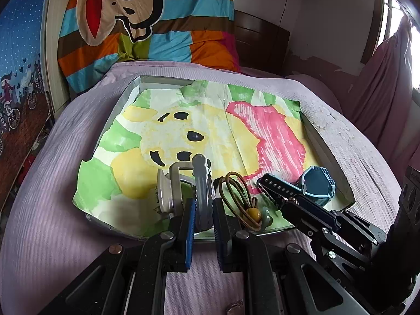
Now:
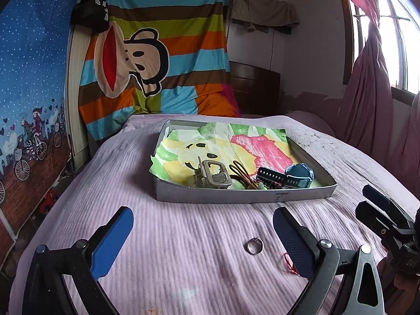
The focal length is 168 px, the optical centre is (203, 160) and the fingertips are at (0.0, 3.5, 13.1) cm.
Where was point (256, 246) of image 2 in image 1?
[238, 313]
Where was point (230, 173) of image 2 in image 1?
[220, 175]
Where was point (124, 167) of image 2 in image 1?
[59, 168]
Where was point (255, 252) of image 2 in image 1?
out of view
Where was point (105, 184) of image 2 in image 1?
[34, 207]
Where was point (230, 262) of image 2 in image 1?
out of view
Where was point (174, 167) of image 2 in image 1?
[129, 165]
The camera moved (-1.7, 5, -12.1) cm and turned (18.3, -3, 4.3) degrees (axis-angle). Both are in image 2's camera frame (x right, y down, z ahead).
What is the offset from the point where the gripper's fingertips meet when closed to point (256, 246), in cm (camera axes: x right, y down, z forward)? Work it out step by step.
Match in image 1: (238, 313)
Lens distortion: too large to triangulate
Depth by eye: about 17.3 cm
Right of the camera: about 6.3 cm
Down from the camera: about 10.2 cm
Offset = (right, down, depth) - fingertips = (6.3, 10.2, 17.3) - (0.0, 3.5, 13.1) = (6.3, 6.7, 4.2) cm
If I closed now, would that point be between the fingertips? no
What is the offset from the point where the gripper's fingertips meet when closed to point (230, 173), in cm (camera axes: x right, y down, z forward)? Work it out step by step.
Match in image 1: (220, 175)
Lens distortion: small
With the camera's turn undone = (220, 175) rotated by (-18.3, 3, -4.3) degrees = (234, 231)
Disparity in y = 231 - 173 = 58 px
Pixels from centre = 231 - 160 = 71 px
Depth = (focal length * move down - pixels from centre * move ahead) / disparity = (168 * 5 - 71 * (-12.1)) / 58 = (840 - (-859.1)) / 58 = 1699.1 / 58 = 29.3 cm
Right of the camera: about 4.9 cm
Down from the camera: about 2.3 cm
Offset = (right, down, depth) - fingertips = (4.9, 2.3, 29.3) - (0.0, 3.5, 13.1) = (4.9, -1.2, 16.2) cm
If I closed now, would that point be between the fingertips? no
